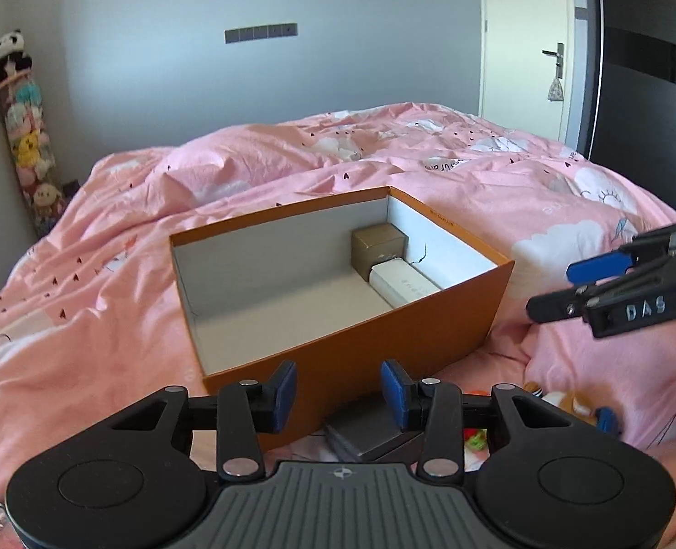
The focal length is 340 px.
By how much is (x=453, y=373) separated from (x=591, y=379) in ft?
0.481

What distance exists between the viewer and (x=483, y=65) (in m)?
2.155

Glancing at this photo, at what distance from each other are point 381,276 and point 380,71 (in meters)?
2.111

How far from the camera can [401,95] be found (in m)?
2.150

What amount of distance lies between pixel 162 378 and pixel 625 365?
1.471 feet

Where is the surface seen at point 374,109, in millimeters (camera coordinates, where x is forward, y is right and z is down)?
(1281, 148, -679)

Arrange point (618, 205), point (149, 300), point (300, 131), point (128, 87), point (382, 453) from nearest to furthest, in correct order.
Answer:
1. point (382, 453)
2. point (149, 300)
3. point (618, 205)
4. point (300, 131)
5. point (128, 87)

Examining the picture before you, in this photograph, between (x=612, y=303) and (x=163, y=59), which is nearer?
(x=612, y=303)

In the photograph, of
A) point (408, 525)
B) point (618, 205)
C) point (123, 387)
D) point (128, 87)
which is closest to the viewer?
point (408, 525)

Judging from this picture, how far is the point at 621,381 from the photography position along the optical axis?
202 millimetres

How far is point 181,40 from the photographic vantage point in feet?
4.830

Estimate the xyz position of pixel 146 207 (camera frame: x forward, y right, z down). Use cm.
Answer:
(62.3, -40.0, -14.2)

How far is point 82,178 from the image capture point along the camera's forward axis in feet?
5.383

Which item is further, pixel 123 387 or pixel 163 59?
pixel 163 59

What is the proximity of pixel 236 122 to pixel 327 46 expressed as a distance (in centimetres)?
74.7

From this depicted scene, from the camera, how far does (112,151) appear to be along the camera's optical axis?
1.653 meters

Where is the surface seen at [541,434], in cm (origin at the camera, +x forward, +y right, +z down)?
(6.1, 4.6, 3.6)

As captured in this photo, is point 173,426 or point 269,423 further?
point 269,423

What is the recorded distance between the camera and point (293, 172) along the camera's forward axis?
727 millimetres

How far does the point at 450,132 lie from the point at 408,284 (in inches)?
35.06

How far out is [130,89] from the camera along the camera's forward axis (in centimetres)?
150.2

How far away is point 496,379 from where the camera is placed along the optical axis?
311mm

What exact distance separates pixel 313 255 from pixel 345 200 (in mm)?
85
